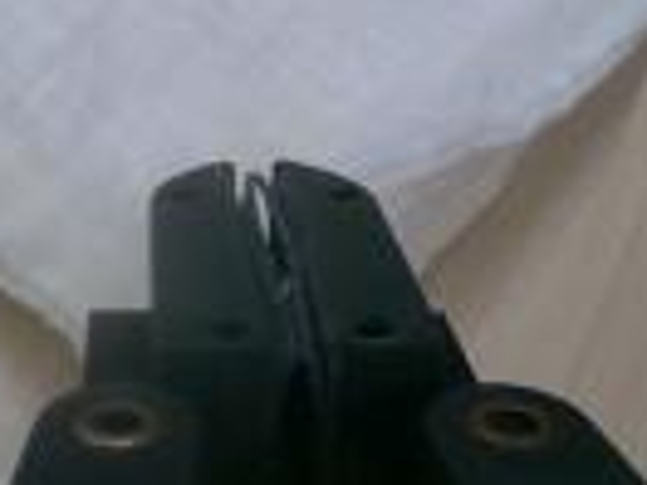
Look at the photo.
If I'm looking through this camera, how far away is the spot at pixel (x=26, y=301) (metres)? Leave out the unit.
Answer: 0.138
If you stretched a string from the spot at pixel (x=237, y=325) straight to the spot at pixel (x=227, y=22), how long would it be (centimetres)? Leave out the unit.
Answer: 11.1
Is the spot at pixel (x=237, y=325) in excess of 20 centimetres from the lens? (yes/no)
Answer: no
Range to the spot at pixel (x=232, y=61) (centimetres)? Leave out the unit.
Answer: 17.7
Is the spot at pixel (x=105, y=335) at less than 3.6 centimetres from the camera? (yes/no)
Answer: no
